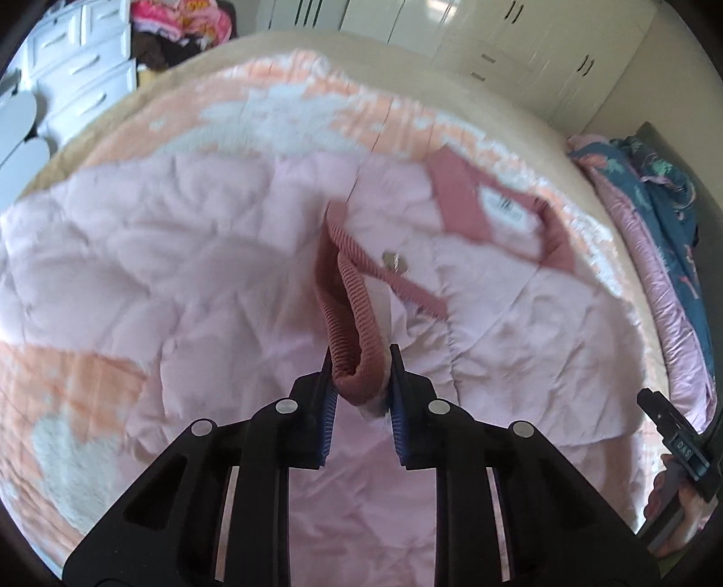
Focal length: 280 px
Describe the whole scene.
A pale pink quilted jacket with darker pink ribbed trim lies on a bed with a patterned orange and pale blue cover, and a black gripper is at its ribbed edge. On the right, a hand holds another black device near some teal and pink patterned bedding. Light-coloured cabinets stand in the background, with a white set of drawers and some colourful cloth at the upper left.
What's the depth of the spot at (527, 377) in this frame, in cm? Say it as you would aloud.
Sixteen centimetres.
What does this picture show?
A black two-jaw gripper holds the ribbed edge of a pale pink quilted jacket spread out on a bed.
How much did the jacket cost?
Can't tell from the photo.
